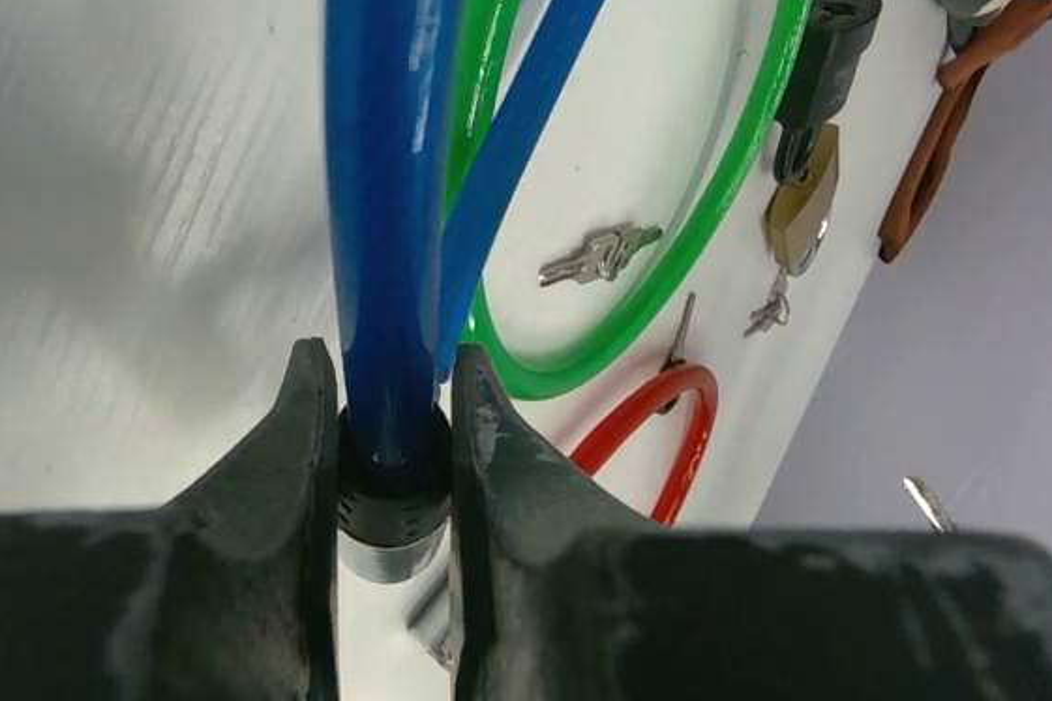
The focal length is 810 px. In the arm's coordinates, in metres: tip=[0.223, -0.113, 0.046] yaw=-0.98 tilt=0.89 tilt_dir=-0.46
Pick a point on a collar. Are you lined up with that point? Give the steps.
Collar: at (394, 462)
Where the gripper would land if it went straight down: (264, 279)
Error right in the picture: about -0.029 m (as if seen from straight overhead; perspective puts the point's pixel right of the landing spot)
Error up in the picture: about 0.010 m (as if seen from straight overhead; perspective puts the point's pixel below the landing spot)
Picture right, in the arm's axes = (cos(yaw), sin(yaw)) = (cos(-0.98), sin(-0.98)) = (0.557, -0.830)
Picture up, in the arm's axes = (-sin(yaw), cos(yaw)) = (0.830, 0.557)
Move = error right * picture right + error up * picture up = -0.029 * (0.557, -0.830) + 0.010 * (0.830, 0.557) = (-0.008, 0.030) m
New position = tip + move = (0.223, -0.113) + (-0.008, 0.030) = (0.215, -0.083) m
Length of the move = sqrt((-0.008)^2 + 0.030^2) = 0.031 m
Lined up (within 0.02 m)? 0.031 >= 0.02, so no
